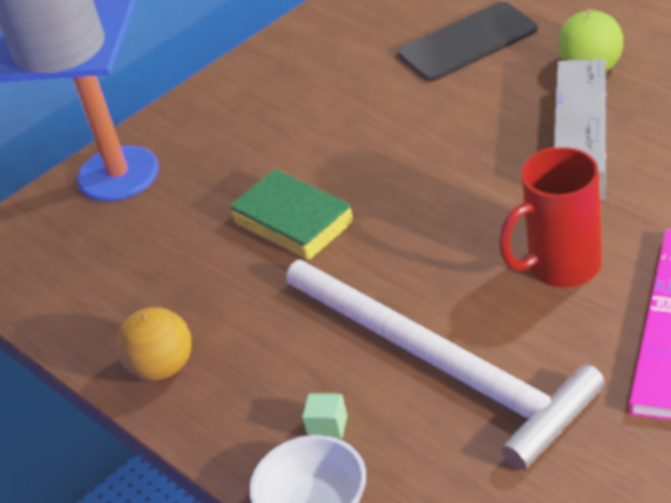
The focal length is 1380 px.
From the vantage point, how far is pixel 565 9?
5.333ft

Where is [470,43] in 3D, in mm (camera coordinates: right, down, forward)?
(156, -240, 1589)

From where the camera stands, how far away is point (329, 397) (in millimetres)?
1200

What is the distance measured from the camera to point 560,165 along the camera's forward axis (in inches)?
50.22

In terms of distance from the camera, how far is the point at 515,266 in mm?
1272

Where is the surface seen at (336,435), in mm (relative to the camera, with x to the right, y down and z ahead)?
(1, 160, 1199)

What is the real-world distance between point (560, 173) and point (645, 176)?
0.148 meters

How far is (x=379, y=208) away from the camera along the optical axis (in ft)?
4.647

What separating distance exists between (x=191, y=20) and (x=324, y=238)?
565 mm

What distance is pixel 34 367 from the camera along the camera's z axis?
1344mm

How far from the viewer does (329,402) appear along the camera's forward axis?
1.196 metres

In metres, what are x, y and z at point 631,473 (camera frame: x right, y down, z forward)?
(0.245, 0.184, 1.123)

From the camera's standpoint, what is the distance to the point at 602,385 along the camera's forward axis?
1180mm

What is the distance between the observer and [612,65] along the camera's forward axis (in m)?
1.504
